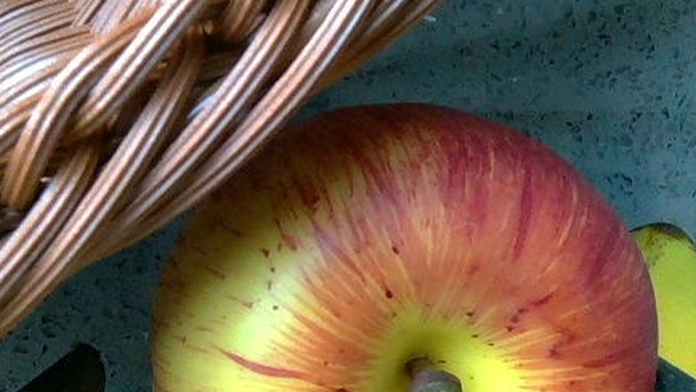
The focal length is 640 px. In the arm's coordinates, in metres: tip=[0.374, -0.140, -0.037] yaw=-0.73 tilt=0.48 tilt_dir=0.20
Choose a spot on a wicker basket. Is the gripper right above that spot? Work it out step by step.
Wicker basket: pixel (50, 36)
Where the gripper would land: (356, 368)
Offset right in the picture ≈ -0.044 m
Offset up in the picture ≈ 0.048 m
Picture right, in the arm's axes = (cos(yaw), sin(yaw)) = (cos(-0.73), sin(-0.73)) = (0.745, -0.667)
Picture up, in the arm's axes = (-sin(yaw), cos(yaw)) = (0.667, 0.745)
Move = offset right · picture right + offset up · picture up = -0.044 · (0.745, -0.667) + 0.048 · (0.667, 0.745) = (-0.001, 0.065) m
New position = tip + move = (0.374, -0.140) + (-0.001, 0.065) = (0.373, -0.075) m
Length of the move = √((-0.001)² + 0.065²) = 0.065 m
Lined up (within 0.02 m)? 0.065 ≥ 0.02, so no
